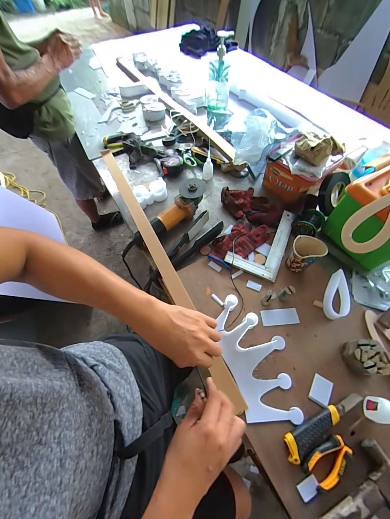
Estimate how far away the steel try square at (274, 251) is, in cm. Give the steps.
Opposite edges: (285, 210), (262, 278)
Physical size across the line of sight ~ 22.1 cm
Apparent size = sqrt((285 - 262)**2 + (278 - 210)**2) = 72 px
Focal length ~ 210 px
Depth = focal length * physical size / apparent size = 210 * 22.1 / 72 = 64.5 cm
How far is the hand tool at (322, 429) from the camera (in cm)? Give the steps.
Opposite edges: (357, 394), (289, 462)
Physical size across the line of sight ~ 19.5 cm
Apparent size = sqrt((357 - 289)**2 + (462 - 394)**2) = 96 px
Depth = focal length * physical size / apparent size = 210 * 19.5 / 96 = 42.7 cm
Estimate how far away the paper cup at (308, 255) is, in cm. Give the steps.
Opposite edges: (289, 253), (327, 253)
Physical size across the line of sight ~ 10.3 cm
Apparent size = 327 - 289 = 38 px
Depth = focal length * physical size / apparent size = 210 * 10.3 / 38 = 56.9 cm
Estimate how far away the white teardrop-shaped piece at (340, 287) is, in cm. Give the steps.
Opposite edges: (337, 270), (337, 319)
Physical size across the line of sight ~ 12.8 cm
Apparent size = 319 - 270 = 49 px
Depth = focal length * physical size / apparent size = 210 * 12.8 / 49 = 54.9 cm
